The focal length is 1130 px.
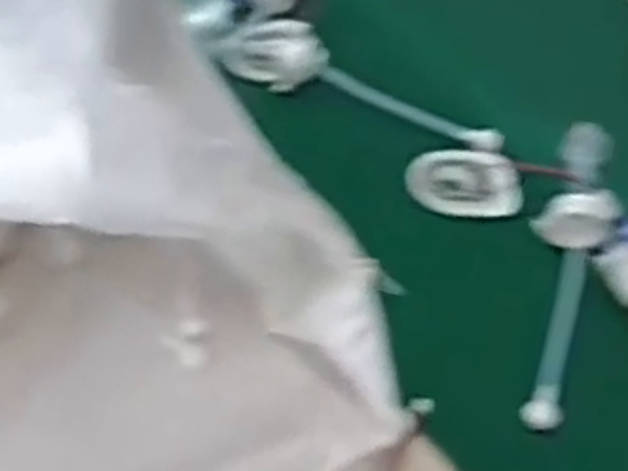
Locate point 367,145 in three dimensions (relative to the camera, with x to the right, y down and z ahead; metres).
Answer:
(0.033, -0.056, 0.698)

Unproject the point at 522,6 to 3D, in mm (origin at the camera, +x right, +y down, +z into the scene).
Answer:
(190, -208, 1034)

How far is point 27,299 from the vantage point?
54.3 centimetres

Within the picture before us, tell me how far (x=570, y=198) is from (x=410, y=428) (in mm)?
181

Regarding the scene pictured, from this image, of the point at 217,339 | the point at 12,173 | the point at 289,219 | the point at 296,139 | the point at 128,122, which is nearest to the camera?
the point at 12,173

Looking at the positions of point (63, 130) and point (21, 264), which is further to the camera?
point (21, 264)

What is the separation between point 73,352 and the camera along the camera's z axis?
21.02 inches

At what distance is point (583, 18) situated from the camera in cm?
100.5

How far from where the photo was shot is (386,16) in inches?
42.96

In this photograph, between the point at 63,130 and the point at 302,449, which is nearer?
the point at 63,130

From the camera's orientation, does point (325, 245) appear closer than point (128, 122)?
No

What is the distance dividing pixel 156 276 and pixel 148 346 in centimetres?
3.7

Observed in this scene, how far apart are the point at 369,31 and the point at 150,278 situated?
0.60 metres

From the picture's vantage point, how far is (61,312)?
1.776 ft

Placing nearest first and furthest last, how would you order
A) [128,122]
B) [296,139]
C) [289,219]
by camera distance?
[128,122] < [289,219] < [296,139]

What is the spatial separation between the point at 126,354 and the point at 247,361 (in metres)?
0.06

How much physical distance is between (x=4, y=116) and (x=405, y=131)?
369 millimetres

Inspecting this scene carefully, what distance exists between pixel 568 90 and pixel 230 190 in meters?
0.64

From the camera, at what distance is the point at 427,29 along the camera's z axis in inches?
42.43

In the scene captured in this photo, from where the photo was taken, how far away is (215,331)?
54.9 centimetres

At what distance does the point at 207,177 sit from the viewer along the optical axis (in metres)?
0.43

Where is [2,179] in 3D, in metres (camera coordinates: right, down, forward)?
(-0.096, -0.017, 0.343)

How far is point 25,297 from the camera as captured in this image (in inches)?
21.40
